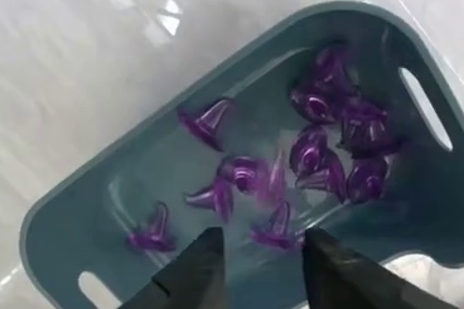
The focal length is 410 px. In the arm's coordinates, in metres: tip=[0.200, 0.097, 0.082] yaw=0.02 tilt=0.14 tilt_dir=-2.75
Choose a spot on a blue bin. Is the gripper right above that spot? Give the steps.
Blue bin: at (431, 217)
Where the gripper would land: (283, 149)
Gap right in the picture: about 0.059 m
Gap up in the picture: about -0.014 m
Picture right, in the arm's axes = (cos(yaw), sin(yaw)) = (cos(0.02), sin(0.02)) = (1.000, 0.020)
Picture up, in the arm's axes = (-sin(yaw), cos(yaw)) = (-0.020, 1.000)
Move = gap right * picture right + gap up * picture up = 0.059 * (1.000, 0.020) + (-0.014) * (-0.020, 1.000) = (0.059, -0.013) m
Target = tip + move = (0.200, 0.097) + (0.059, -0.013) = (0.259, 0.084) m
Distance to move = sqrt(0.059^2 + (-0.013)^2) = 0.060 m
Lined up (within 0.02 m)? 0.060 >= 0.02, so no
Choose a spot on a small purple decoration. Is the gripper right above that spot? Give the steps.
Small purple decoration: at (149, 239)
Where the gripper would land: (283, 149)
Gap right in the picture: about -0.064 m
Gap up in the picture: about -0.048 m
Picture right, in the arm's axes = (cos(yaw), sin(yaw)) = (cos(0.02), sin(0.02)) = (1.000, 0.020)
Picture up, in the arm's axes = (-sin(yaw), cos(yaw)) = (-0.020, 1.000)
Move = gap right * picture right + gap up * picture up = -0.064 * (1.000, 0.020) + (-0.048) * (-0.020, 1.000) = (-0.063, -0.049) m
Target = tip + move = (0.200, 0.097) + (-0.063, -0.049) = (0.137, 0.048) m
Distance to move = sqrt((-0.063)^2 + (-0.049)^2) = 0.080 m
Lined up (within 0.02 m)? 0.080 >= 0.02, so no
